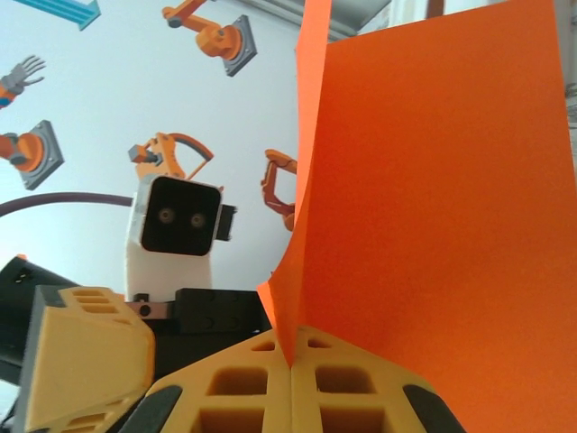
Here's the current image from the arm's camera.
Is the camera more than 0.3 meters away from the spot at 213,97? Reply YES or NO.
YES
Is the camera more than 0.06 meters away from the spot at 397,333? Reply YES or NO.
YES
Is the camera more than 0.9 meters away from the spot at 56,53? Reply YES or NO.
NO
Is the camera more than 0.38 meters away from the spot at 182,337? Reply YES or NO.
NO
